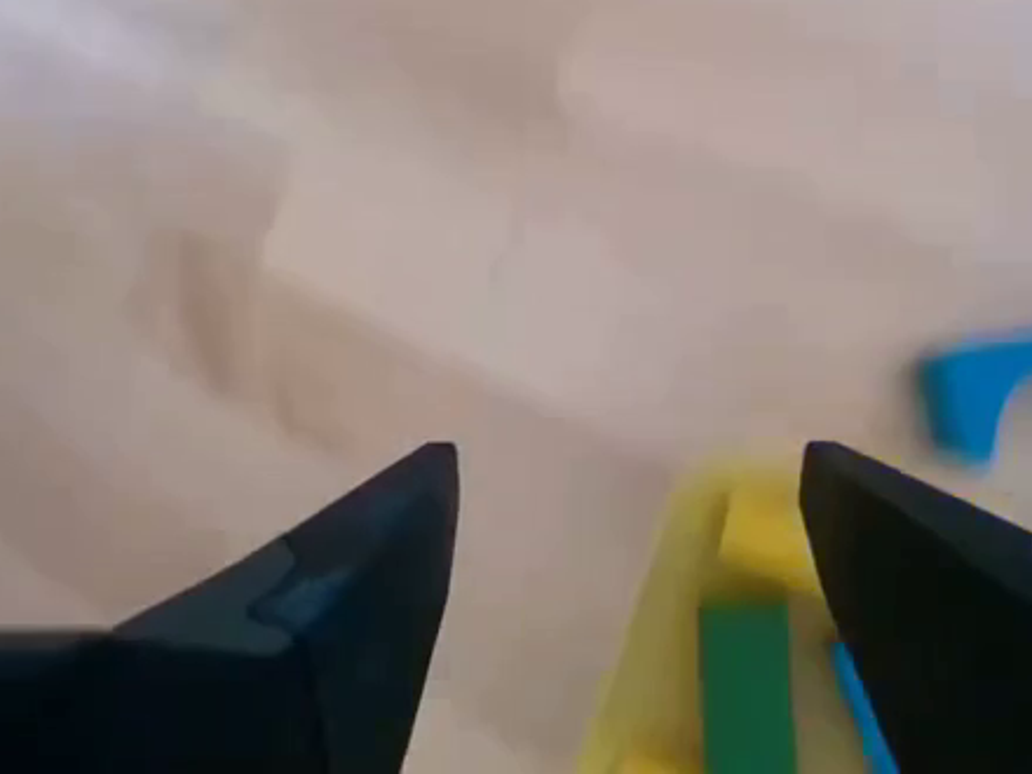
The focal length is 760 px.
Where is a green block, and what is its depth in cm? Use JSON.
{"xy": [742, 629], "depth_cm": 20.8}
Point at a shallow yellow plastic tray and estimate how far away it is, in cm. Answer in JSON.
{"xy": [643, 737], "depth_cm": 22.6}
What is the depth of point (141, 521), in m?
0.28
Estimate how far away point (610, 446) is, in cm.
23.6
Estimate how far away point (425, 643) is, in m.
0.09
